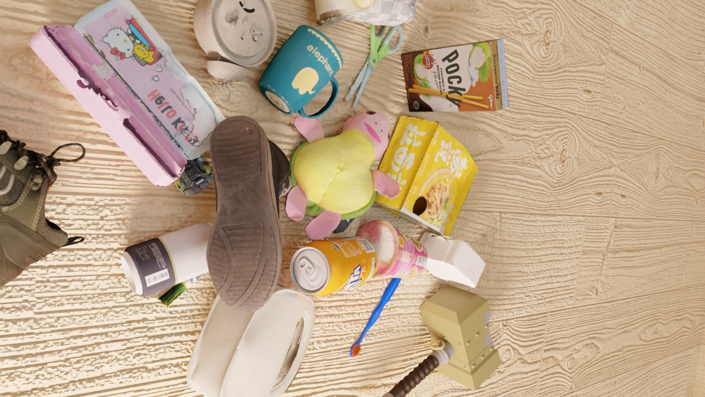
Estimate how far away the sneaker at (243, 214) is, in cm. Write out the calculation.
Edges: (250, 118), (247, 312)
True size across the view ≈ 24.9 cm
Size in the image = √((250 − 247)² + (312 − 118)²) = 194 px
Focal length ≈ 510 px
Depth = focal length × true size / size in the image = 510 × 24.9 / 194 = 65.5 cm
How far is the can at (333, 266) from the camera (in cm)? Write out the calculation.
Edges: (291, 277), (375, 251)
True size across the view ≈ 13.3 cm
Size in the image = √((375 − 291)² + (277 − 251)²) = 88 px
Depth = focal length × true size / size in the image = 510 × 13.3 / 88 = 77.1 cm
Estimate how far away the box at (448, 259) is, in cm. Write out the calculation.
Edges: (420, 242), (482, 259)
True size across the view ≈ 12.0 cm
Size in the image = √((482 − 420)² + (259 − 242)²) = 64 px
Depth = focal length × true size / size in the image = 510 × 12.0 / 64 = 95.6 cm
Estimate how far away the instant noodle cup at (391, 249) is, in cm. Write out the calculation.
Edges: (356, 234), (425, 265)
True size across the view ≈ 13.0 cm
Size in the image = √((425 − 356)² + (265 − 234)²) = 76 px
Depth = focal length × true size / size in the image = 510 × 13.0 / 76 = 87.2 cm
